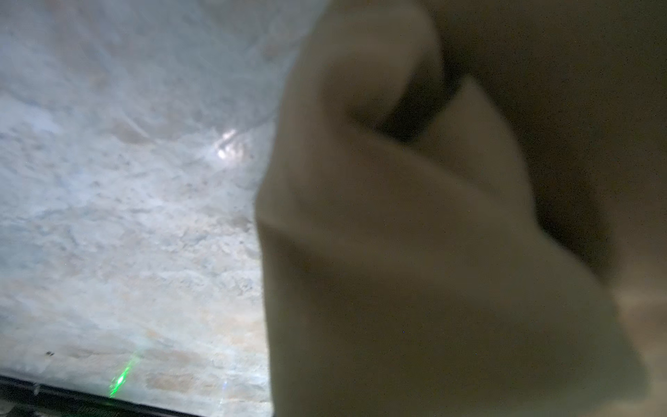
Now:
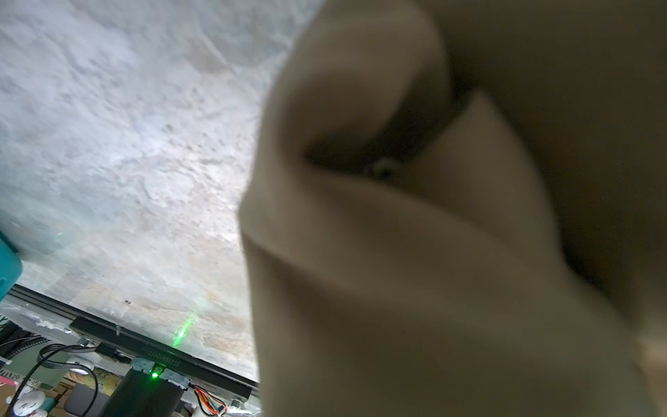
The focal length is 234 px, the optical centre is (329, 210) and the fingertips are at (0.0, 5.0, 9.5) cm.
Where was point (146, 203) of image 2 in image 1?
[73, 249]
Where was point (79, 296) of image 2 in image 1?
out of view
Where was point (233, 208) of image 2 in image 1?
[165, 249]
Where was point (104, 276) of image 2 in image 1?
[19, 328]
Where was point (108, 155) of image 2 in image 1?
[29, 207]
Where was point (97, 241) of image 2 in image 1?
[12, 291]
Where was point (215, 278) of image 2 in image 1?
[154, 314]
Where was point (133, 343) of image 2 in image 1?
[57, 401]
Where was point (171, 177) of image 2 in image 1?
[101, 225]
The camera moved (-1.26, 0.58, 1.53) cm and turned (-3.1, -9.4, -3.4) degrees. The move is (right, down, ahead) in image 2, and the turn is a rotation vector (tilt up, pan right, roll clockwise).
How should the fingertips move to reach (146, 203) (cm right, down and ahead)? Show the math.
In image 1: (73, 249)
Lens distortion: small, but non-square pixels can throw off triangulation
Depth by eye ~ 8.8 cm
Right of the camera = (x - centre x) * depth / focal length = (146 - 329) * 8.8 / 234 = -6.9 cm
Down from the camera = (y - centre y) * depth / focal length = (203 - 210) * 8.8 / 234 = -0.3 cm
Offset = (right, down, depth) - fingertips = (-6.9, -0.3, 8.8) - (0.0, 5.0, 9.5) = (-6.9, -5.3, -0.7) cm
Would the fingertips close on that exact spot? no
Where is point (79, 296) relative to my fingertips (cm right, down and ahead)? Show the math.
In image 1: out of view, so can't triangulate
Depth by eye ~ 21.8 cm
Right of the camera ~ -23.5 cm
Down from the camera ~ 7.5 cm
Offset = (right, down, depth) - fingertips = (-23.5, 7.5, 21.8) - (0.0, 5.0, 9.5) = (-23.5, 2.5, 12.3) cm
Would the fingertips close on that exact spot? no
